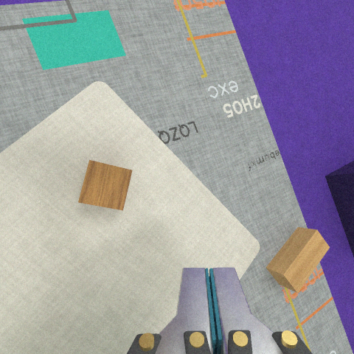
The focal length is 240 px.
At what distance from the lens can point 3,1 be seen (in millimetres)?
813

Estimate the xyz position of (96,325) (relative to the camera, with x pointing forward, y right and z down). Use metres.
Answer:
(0.205, -0.066, 0.122)

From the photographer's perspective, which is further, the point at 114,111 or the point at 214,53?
the point at 214,53

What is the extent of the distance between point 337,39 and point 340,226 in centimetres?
102.7

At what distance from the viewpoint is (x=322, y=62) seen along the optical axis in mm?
1239

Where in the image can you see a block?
(105, 185)

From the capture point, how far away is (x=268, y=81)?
1116 mm

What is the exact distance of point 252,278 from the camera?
9.98 inches

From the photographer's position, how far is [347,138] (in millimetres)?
1250

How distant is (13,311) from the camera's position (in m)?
0.189

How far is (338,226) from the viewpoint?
117.7 centimetres

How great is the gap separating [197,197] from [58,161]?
12.8 cm

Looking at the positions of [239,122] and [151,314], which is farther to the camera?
[239,122]

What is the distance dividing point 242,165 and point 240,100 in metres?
0.074

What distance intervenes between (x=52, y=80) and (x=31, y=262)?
0.148 m

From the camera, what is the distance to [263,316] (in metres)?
0.253

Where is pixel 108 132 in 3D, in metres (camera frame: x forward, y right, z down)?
(0.221, -0.061, -0.040)
